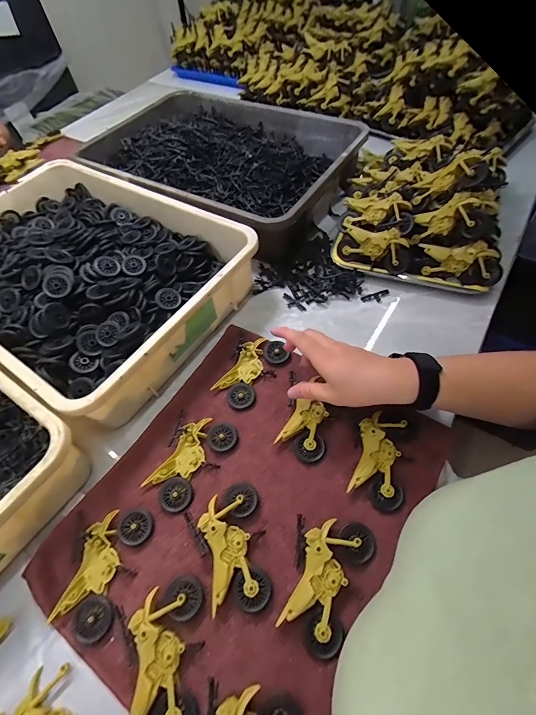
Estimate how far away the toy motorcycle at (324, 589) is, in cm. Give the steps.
Edge pixels: (357, 536), (322, 644)
Actual size: about 11.3 cm
Size in the image = sqrt((357 - 322)^2 + (644 - 536)^2) = 114 px
Focal length: about 340 px
Distance = focal length * actual size / size in the image = 340 * 11.3 / 114 = 33.7 cm
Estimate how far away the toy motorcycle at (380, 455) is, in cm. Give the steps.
Edge pixels: (402, 419), (384, 511)
Actual size: about 11.0 cm
Size in the image = sqrt((402 - 384)^2 + (511 - 419)^2) = 94 px
Distance = focal length * actual size / size in the image = 340 * 11.0 / 94 = 39.8 cm
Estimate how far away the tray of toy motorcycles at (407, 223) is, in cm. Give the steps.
Edge pixels: (331, 252), (500, 252)
Actual size: about 29.2 cm
Size in the image = 500 - 331 = 169 px
Distance = focal length * actual size / size in the image = 340 * 29.2 / 169 = 58.7 cm
